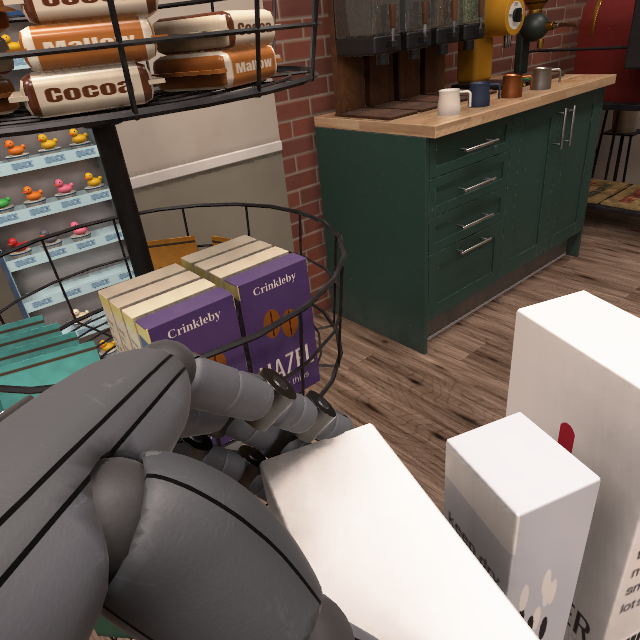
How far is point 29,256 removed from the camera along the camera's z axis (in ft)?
4.568

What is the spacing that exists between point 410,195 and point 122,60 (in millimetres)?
1659

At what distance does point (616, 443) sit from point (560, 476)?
0.047 m

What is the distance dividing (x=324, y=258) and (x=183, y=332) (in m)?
2.037

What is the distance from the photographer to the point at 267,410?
145mm

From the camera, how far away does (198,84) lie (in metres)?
0.439

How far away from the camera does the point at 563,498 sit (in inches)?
6.64

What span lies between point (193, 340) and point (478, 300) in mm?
2160

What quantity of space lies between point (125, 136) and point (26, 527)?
186.1 centimetres

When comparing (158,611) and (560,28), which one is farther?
(560,28)

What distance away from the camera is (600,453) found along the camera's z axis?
0.705ft

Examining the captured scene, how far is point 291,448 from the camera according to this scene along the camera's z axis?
0.173m

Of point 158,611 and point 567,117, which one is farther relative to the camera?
point 567,117

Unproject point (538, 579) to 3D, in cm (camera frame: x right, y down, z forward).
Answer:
(7.8, 9.2, 18.6)

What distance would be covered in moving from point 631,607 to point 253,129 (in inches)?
78.92

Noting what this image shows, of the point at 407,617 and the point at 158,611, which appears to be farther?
the point at 407,617

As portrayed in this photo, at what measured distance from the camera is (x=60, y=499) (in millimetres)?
66

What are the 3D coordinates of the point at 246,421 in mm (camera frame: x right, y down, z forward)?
(-21, 29, 148)

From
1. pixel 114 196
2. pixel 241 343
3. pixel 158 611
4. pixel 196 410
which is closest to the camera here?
pixel 158 611

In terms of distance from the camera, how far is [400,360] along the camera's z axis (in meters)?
2.155

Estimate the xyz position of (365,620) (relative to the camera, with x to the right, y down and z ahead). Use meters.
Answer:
(0.010, 0.067, 0.116)

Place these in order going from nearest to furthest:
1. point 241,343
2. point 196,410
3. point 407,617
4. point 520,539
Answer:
point 407,617 < point 196,410 < point 520,539 < point 241,343

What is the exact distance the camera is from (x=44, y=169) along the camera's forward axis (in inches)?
56.52
